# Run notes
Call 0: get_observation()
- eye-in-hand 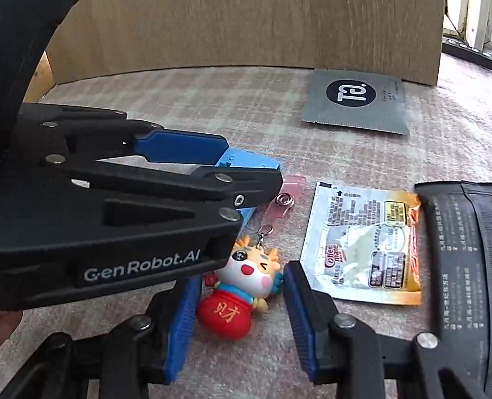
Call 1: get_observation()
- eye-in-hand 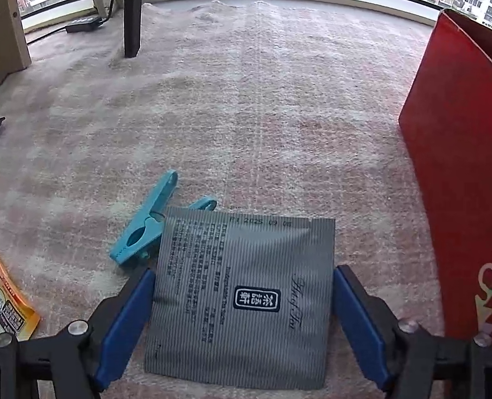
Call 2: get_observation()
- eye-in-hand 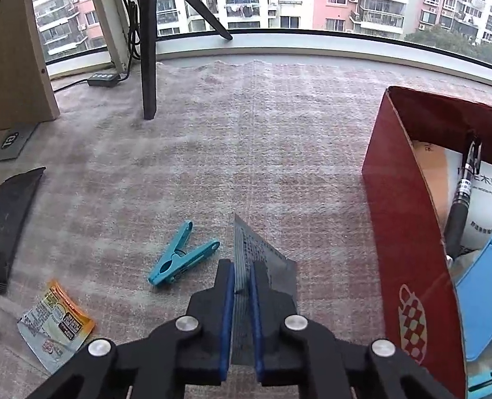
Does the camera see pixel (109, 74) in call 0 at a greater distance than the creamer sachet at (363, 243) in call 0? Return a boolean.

true

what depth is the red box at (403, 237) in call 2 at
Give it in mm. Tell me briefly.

Around 143 millimeters.

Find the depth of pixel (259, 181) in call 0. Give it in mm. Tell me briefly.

127 millimeters, roughly.

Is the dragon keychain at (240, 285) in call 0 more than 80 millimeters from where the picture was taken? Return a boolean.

true

